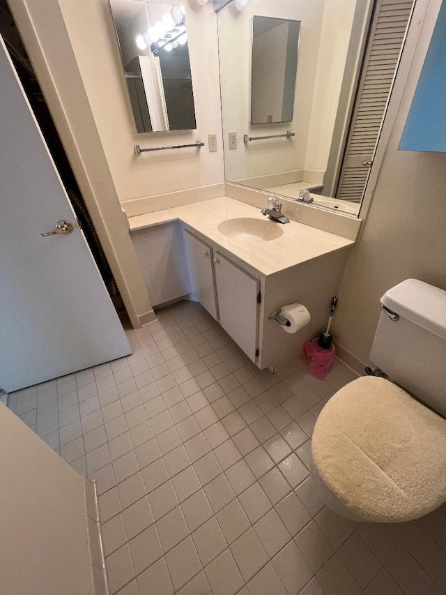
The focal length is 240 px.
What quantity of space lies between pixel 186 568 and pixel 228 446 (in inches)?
16.8

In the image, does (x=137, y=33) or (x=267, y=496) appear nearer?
(x=267, y=496)

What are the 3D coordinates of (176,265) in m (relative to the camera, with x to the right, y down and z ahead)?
(-0.35, -0.24, 1.84)

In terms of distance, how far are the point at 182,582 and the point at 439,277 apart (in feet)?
4.75

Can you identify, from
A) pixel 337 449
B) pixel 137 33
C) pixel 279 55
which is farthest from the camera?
pixel 279 55

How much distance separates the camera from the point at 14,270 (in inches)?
44.6

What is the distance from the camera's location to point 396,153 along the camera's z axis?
0.93 metres

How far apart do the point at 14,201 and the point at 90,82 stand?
82 cm

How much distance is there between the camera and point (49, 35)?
38.9 inches

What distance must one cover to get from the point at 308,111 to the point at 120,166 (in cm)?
122

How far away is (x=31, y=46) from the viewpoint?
3.19 ft

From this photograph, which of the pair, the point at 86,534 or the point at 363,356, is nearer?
the point at 86,534

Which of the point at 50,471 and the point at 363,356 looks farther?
the point at 363,356

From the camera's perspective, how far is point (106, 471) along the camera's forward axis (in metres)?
1.12

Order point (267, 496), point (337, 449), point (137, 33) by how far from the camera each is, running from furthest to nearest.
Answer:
point (137, 33)
point (267, 496)
point (337, 449)

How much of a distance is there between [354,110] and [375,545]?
188 cm

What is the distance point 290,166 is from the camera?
1.68 meters

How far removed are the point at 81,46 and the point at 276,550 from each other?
94.2 inches

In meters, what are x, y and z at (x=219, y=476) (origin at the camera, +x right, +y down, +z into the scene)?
(-0.02, 0.80, 1.09)

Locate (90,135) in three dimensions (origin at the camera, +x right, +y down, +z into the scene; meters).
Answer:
(-0.66, -0.80, 1.21)

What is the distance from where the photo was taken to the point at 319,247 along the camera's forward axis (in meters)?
1.16

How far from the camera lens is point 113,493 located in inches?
41.6

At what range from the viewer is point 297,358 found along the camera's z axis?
1.56 m
